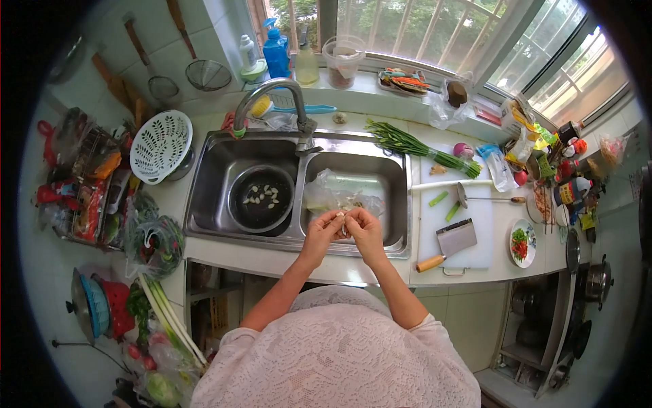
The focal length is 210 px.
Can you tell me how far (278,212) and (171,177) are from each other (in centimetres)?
46.2

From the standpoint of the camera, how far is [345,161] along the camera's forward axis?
765 mm

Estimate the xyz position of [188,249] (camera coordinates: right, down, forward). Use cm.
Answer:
(-51.7, 11.9, 58.2)

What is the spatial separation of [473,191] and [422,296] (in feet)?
3.025

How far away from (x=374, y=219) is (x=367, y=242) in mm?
49

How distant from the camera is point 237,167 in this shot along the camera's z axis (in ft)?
2.738

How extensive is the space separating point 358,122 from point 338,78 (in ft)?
0.621

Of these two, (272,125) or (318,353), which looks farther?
(272,125)

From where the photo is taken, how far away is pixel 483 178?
650 mm

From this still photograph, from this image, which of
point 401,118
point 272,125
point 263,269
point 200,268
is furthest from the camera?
point 200,268

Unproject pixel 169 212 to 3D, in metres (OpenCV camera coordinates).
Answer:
(-0.612, -0.007, 0.578)

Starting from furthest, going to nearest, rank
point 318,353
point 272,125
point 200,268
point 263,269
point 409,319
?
point 200,268
point 263,269
point 272,125
point 409,319
point 318,353

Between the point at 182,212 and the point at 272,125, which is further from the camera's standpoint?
the point at 182,212

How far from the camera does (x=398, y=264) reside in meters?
0.617

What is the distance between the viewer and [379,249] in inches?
15.99

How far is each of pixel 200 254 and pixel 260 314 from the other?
402 millimetres

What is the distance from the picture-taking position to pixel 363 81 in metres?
0.613

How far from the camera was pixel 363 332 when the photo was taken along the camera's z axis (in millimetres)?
279

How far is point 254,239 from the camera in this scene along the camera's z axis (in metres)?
0.617

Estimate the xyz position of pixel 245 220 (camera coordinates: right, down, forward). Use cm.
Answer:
(-37.0, 2.4, 78.3)

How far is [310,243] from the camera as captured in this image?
0.392m

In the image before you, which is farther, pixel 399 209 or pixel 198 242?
pixel 399 209

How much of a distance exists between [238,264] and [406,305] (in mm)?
504
